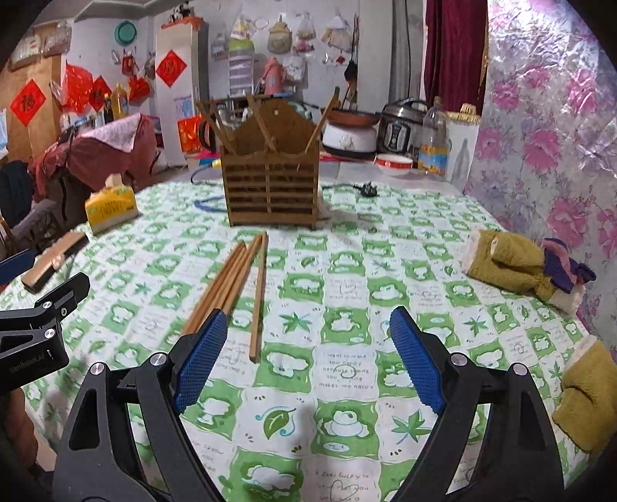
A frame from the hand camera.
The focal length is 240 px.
Query: Camera-to-point (354, 327) range?
A) 51.4 cm
B) 32.0 cm
C) 20.0 cm
D) 82.4 cm
Result: C)
Query: Does point (342, 50) lie beyond 340 cm of the camera?
A) No
B) Yes
Result: A)
Query: What's the z-distance of point (310, 405) from the camera?
A) 28.9 cm
B) 13.7 cm
C) 6.5 cm
Result: B)
Query: Give me the range from the camera to point (149, 287).
A) 10.9 cm
B) 23.1 cm
Result: B)
Query: Point (169, 139) is how far from the camera?
A) 335.5 cm
B) 216.6 cm
Result: B)
Query: How far apart are point (380, 69) and point (354, 327) in real space, point to point?
A) 236.3 cm
B) 390.9 cm
Result: A)
Query: How far off is point (206, 357) from whoever took this picture?
A) 8.3 cm
B) 3.9 cm
Result: A)
Query: Measure how far point (310, 405) and point (149, 287) are from each other.
A) 41.7 cm
B) 79.4 cm
C) 11.5 cm
D) 21.9 cm
Result: D)
